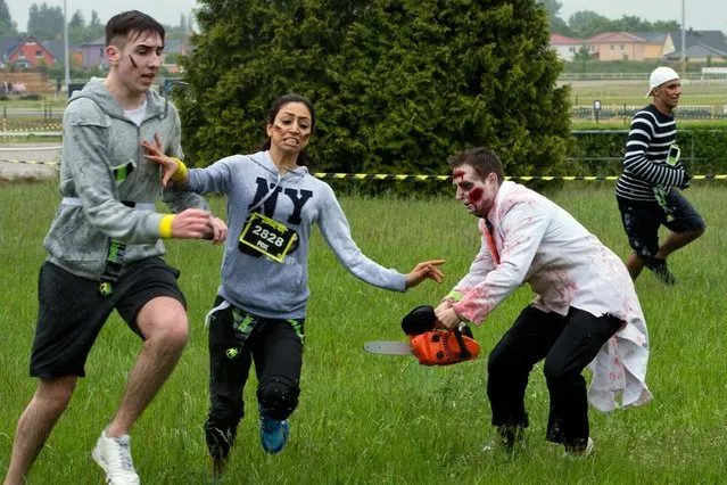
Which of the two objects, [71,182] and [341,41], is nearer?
[71,182]

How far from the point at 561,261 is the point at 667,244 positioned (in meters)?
5.71

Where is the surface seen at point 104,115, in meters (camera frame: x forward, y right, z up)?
(5.84, -1.06, 0.52)

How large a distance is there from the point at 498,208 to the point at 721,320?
4.52 m

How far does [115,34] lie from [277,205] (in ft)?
3.60

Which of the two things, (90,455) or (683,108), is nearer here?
(90,455)

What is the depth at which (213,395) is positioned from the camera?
21.9 ft

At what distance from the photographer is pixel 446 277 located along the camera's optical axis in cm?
1274

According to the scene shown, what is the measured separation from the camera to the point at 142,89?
594 cm

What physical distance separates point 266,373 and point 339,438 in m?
1.00

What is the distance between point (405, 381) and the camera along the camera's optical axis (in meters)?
8.71

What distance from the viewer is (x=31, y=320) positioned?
1079cm

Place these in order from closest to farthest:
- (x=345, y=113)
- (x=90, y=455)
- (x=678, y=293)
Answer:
1. (x=90, y=455)
2. (x=678, y=293)
3. (x=345, y=113)

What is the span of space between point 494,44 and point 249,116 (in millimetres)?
3775

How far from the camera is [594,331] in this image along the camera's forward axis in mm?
6645

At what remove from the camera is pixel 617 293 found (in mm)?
6734

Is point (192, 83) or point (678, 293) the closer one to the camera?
point (678, 293)

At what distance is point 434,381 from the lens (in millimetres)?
8695

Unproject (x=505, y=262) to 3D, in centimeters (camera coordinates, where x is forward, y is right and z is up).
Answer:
(643, 64, -9)

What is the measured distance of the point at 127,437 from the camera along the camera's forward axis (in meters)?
5.87

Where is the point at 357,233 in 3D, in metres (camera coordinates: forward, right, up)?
(15.50, -0.06, 0.09)

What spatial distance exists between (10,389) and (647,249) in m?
5.84

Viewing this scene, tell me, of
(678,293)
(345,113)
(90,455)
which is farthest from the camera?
(345,113)
